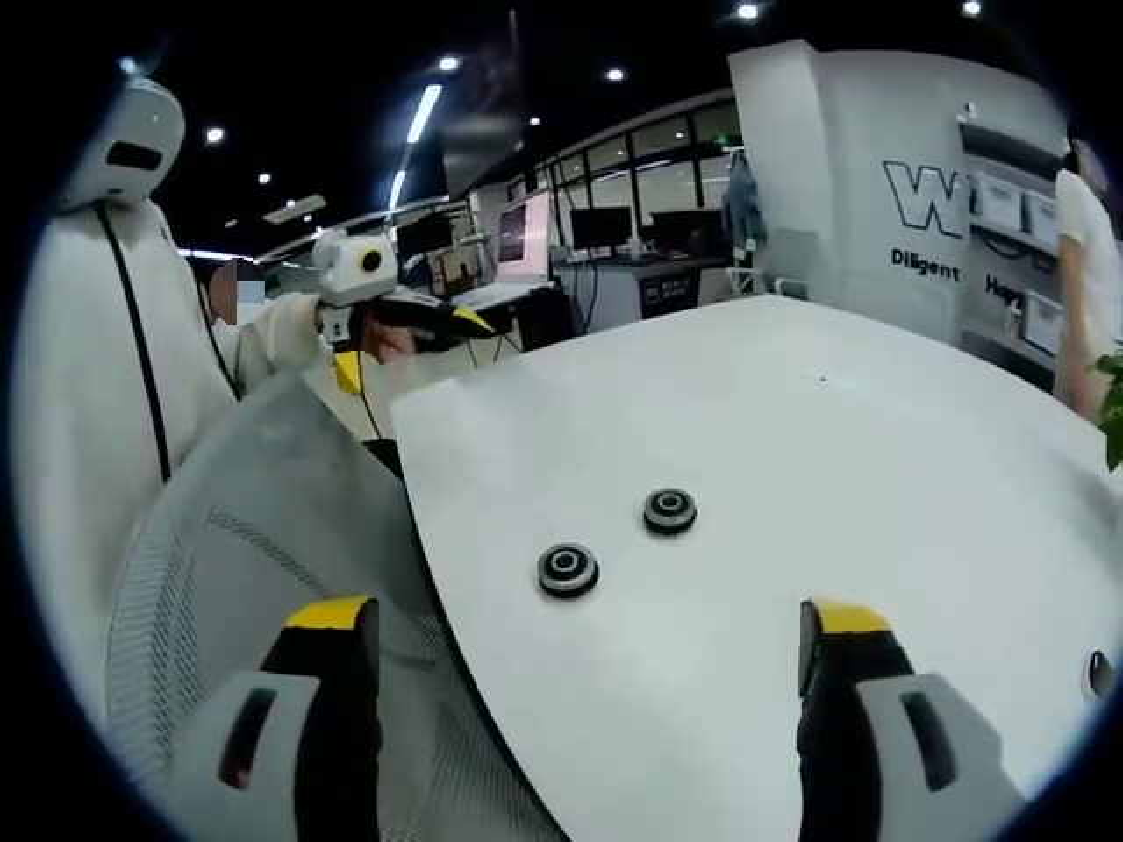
Question: Depth estimate for the small metal wheel near 567,569, please.
Answer: Roughly 24.8cm.

Question: Before I pick it up, is the small metal wheel near 567,569 wider than 6cm?
Answer: No.

